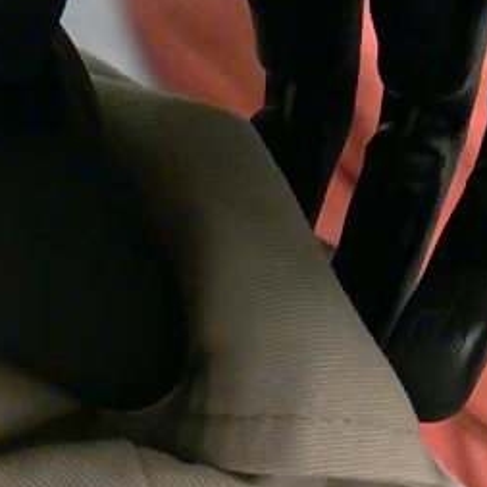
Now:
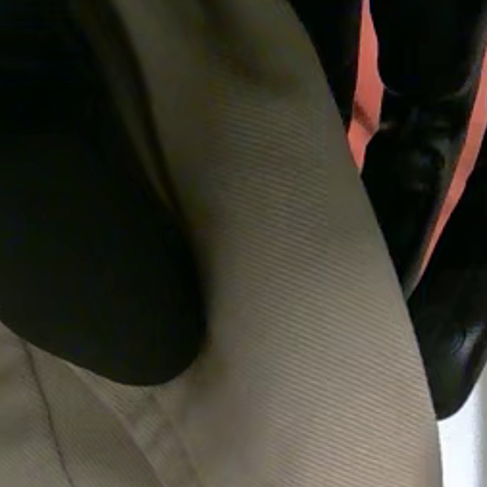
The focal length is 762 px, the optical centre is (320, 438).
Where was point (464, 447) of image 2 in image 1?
out of view
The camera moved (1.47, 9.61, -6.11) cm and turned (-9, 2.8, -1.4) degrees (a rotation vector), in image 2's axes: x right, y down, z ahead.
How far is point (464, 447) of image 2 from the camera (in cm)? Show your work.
In image 1: out of view, so can't triangulate
Depth ≈ 66.4 cm
